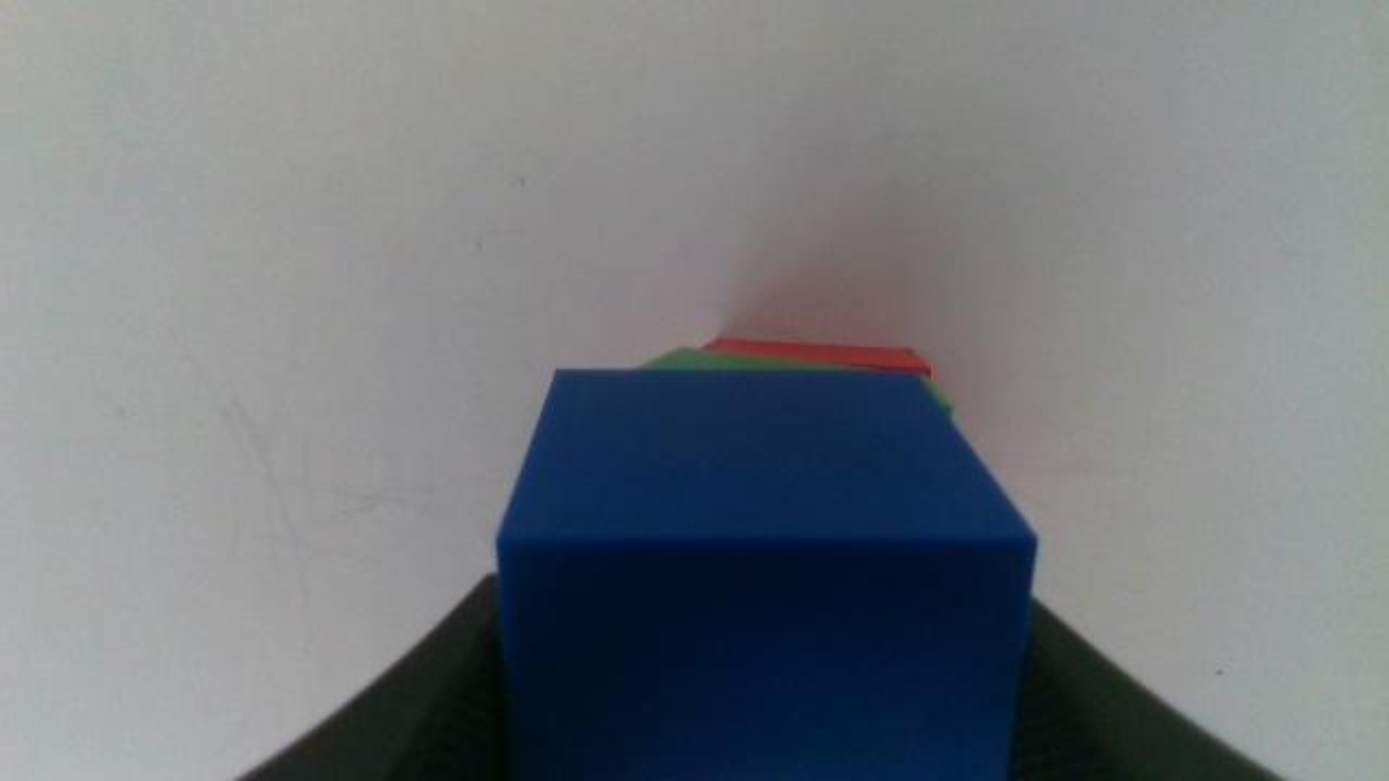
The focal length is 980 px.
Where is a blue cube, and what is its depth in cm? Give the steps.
Pixel: (769, 541)
Edge pixels: (500, 575), (1031, 575)
Span in the image = 1031 − 500 = 531 px
Actual span ≈ 5.4 cm
Distance from the camera = focal length × actual span ÷ span in the image = 980 × 5.4 ÷ 531 = 10.0 cm
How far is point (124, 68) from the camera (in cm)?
24.4
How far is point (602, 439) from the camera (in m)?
0.12
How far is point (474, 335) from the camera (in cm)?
24.5
